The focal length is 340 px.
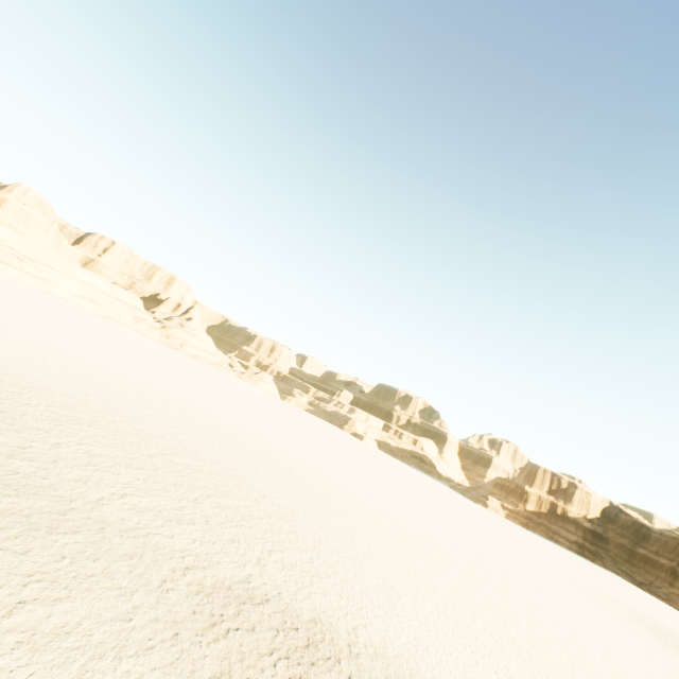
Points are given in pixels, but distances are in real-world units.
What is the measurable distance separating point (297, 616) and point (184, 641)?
3503 millimetres

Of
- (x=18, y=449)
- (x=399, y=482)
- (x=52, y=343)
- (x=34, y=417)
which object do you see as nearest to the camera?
(x=18, y=449)

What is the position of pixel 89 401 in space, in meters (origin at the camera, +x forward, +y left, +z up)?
(18.19, 13.38, -3.32)

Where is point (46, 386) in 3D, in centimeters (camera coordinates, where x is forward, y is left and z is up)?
(1717, 1484, -239)

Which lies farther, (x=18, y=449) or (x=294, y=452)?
(x=294, y=452)

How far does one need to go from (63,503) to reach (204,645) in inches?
216

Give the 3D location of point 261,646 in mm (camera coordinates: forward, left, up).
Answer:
(7723, 1774, -6987)

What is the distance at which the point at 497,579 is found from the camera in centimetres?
2338

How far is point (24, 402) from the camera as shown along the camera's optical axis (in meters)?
14.1

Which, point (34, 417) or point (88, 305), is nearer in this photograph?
point (34, 417)

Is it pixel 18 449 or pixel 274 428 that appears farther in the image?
pixel 274 428

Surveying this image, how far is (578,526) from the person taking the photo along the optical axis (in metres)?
74.4

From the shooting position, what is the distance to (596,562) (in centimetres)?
7075

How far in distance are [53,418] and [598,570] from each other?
84659 millimetres

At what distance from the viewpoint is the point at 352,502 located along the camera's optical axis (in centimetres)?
2477

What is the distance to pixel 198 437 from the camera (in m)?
21.6

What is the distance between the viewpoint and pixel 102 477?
11.4 m

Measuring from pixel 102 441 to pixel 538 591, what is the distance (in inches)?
1242

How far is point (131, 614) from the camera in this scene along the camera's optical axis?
22.6 ft

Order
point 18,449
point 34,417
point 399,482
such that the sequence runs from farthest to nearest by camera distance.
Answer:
point 399,482
point 34,417
point 18,449

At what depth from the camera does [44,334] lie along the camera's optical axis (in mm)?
29094

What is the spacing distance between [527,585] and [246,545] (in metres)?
25.9

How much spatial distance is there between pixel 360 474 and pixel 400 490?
23.0 feet
